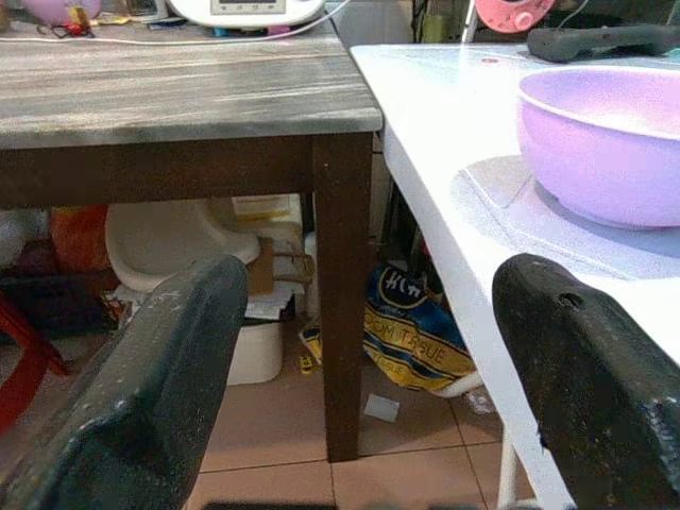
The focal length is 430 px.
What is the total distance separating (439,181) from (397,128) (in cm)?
10.2

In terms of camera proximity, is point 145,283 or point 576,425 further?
point 145,283

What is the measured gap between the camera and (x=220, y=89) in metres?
0.455

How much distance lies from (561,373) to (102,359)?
73mm

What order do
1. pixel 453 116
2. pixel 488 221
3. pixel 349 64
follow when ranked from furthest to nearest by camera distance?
pixel 349 64 → pixel 453 116 → pixel 488 221

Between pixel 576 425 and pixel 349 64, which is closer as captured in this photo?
pixel 576 425

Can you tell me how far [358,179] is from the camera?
0.451 meters

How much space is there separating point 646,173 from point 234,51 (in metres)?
0.565

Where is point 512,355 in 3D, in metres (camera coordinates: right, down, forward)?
(0.037, 0.022, 0.095)

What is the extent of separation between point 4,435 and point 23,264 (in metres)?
0.360

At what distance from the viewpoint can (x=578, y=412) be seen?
0.069 metres

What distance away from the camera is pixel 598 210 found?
22.5cm

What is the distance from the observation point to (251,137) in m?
0.408

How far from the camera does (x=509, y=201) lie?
0.868ft

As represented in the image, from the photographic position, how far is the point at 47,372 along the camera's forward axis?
3.256 ft

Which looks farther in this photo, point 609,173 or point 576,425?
point 609,173

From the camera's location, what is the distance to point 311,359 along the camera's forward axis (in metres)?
1.042

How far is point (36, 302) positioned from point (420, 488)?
955 mm

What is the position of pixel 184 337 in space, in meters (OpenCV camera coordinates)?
(-0.025, 0.013, 0.066)

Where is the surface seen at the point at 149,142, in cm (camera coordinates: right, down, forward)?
(-18.3, -10.5, 40.2)

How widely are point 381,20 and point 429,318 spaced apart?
2.208ft

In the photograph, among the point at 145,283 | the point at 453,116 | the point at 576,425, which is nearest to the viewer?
the point at 576,425

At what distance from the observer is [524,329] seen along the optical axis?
0.088 m
